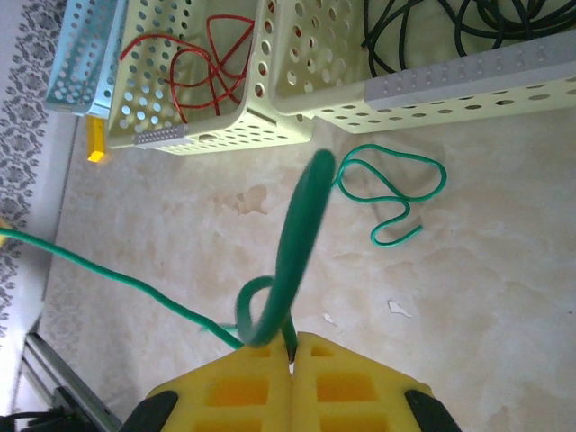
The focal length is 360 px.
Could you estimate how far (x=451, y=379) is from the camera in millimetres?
198

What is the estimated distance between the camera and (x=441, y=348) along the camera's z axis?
0.204m

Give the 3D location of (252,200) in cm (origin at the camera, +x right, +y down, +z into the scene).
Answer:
(-3.3, -1.8, 32.4)

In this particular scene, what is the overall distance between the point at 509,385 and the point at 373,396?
0.526 feet

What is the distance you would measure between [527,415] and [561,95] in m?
0.156

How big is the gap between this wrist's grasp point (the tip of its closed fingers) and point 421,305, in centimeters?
14.7

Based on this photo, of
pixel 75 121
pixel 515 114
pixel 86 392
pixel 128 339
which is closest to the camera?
pixel 515 114

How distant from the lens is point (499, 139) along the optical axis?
0.654 ft

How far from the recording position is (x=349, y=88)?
169 mm

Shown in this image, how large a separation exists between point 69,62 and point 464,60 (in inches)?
23.16

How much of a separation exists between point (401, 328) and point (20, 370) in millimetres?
785

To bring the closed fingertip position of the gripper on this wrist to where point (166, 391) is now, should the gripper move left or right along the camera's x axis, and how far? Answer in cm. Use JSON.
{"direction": "left", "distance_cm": 2.3}

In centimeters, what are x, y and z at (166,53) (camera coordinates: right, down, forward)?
(-13.6, -18.5, 39.2)

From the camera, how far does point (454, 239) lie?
0.208 m

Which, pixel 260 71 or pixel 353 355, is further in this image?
pixel 260 71

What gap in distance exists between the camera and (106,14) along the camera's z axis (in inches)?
21.63

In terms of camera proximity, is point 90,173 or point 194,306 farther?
point 90,173

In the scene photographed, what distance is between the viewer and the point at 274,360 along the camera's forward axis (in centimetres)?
7.5

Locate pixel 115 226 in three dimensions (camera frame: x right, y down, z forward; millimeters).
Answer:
(-244, 9, 499)

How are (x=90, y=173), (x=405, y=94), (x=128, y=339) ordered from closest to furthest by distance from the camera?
(x=405, y=94) < (x=128, y=339) < (x=90, y=173)

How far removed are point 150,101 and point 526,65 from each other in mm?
355

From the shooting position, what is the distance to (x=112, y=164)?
0.535 metres

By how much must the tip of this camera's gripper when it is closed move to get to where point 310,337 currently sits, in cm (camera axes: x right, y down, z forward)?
(0.5, -0.6, -0.5)

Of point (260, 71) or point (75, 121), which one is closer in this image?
point (260, 71)

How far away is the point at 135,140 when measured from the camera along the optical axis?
0.308 m

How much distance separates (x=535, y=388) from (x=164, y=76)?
0.416m

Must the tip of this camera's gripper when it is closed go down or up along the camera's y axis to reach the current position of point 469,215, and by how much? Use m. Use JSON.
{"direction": "up", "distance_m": 0.038}
